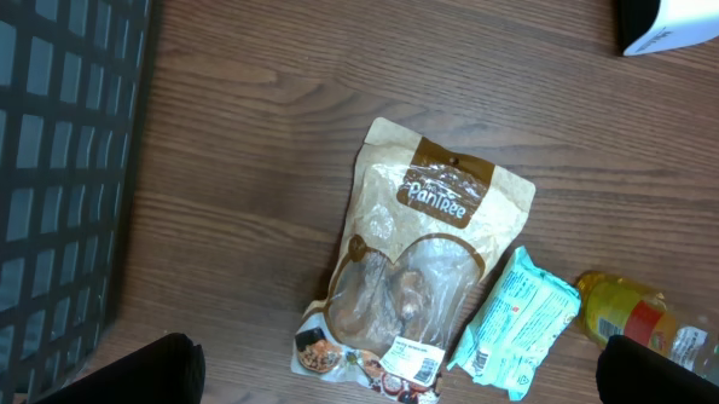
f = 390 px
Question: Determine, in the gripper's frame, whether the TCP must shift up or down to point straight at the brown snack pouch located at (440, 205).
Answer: down

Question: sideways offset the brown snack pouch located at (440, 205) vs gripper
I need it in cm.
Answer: right: 4.6

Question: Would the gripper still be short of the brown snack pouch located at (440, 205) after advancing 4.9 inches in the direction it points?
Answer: Yes.

